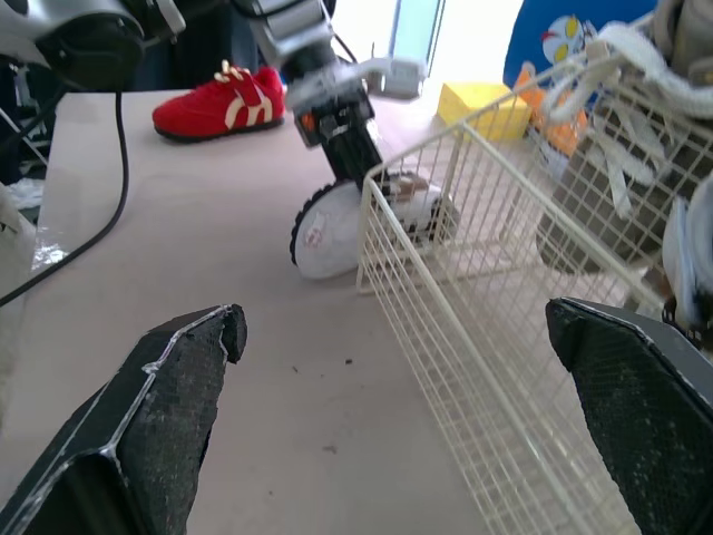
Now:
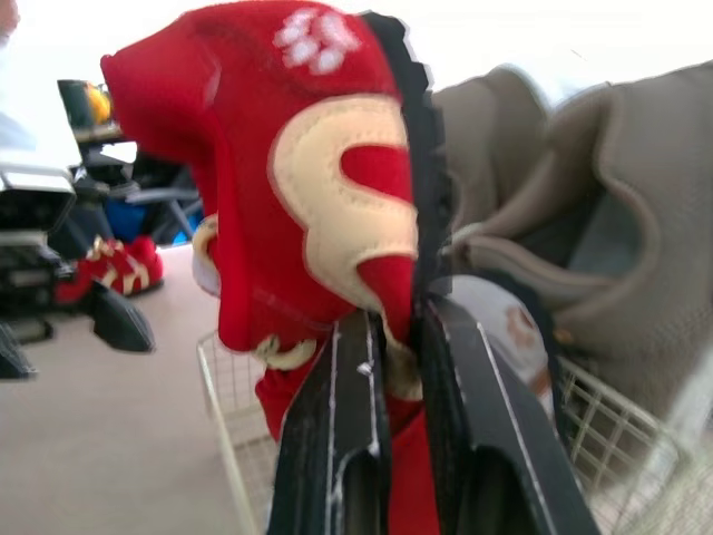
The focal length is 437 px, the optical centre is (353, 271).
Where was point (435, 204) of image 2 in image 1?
moved
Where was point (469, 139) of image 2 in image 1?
out of view
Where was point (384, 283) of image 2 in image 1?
moved
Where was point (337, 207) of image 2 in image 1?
out of view
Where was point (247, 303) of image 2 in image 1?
moved
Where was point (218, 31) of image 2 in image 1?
out of view
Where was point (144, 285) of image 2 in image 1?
[267, 120]
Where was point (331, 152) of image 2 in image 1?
out of view
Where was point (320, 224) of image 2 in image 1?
out of view
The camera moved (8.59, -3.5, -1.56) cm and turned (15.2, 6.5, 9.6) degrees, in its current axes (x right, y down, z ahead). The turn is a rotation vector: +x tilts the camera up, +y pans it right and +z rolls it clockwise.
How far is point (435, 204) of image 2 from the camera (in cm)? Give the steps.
Match in image 1: it moved, so can't triangulate
Depth ≈ 8.9 cm
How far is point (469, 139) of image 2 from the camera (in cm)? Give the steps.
Match in image 1: out of view, so can't triangulate
Depth ≈ 23.1 cm
